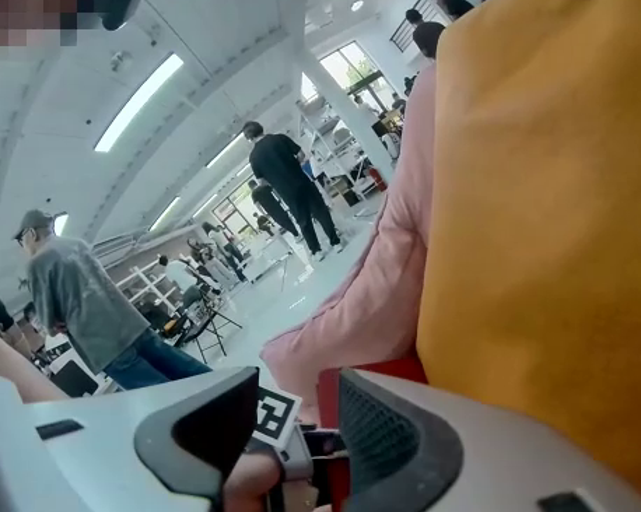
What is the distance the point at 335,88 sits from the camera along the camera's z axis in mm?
2845

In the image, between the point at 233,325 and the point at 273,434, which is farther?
the point at 233,325

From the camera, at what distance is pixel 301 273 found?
269.2cm

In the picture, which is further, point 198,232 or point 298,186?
point 198,232

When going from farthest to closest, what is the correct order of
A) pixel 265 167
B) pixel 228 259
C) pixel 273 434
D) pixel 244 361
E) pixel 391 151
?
pixel 228 259 > pixel 391 151 > pixel 265 167 > pixel 244 361 > pixel 273 434

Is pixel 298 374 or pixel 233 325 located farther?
pixel 233 325

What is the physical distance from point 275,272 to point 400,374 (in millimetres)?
3370

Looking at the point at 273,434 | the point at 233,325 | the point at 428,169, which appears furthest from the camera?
the point at 233,325

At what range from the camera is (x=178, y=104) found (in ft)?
7.48

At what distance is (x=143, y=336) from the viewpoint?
2.732 ft

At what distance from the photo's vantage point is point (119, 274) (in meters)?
3.65

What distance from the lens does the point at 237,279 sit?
4.11 m

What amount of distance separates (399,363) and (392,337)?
4.8 cm

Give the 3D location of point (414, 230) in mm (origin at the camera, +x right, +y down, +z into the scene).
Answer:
(166, -46, 361)

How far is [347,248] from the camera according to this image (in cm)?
238.8

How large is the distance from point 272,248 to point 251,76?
3008 millimetres

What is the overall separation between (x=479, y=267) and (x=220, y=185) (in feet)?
16.25

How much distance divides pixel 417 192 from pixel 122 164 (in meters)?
3.93

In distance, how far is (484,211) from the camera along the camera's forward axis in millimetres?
150

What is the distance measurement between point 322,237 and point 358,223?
54.0 cm

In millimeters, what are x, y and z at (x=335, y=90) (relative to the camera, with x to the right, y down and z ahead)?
(270, -2569, 2853)

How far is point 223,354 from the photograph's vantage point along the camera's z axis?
2092 mm

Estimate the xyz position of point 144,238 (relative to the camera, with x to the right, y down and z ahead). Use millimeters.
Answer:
(-4118, -470, 4049)
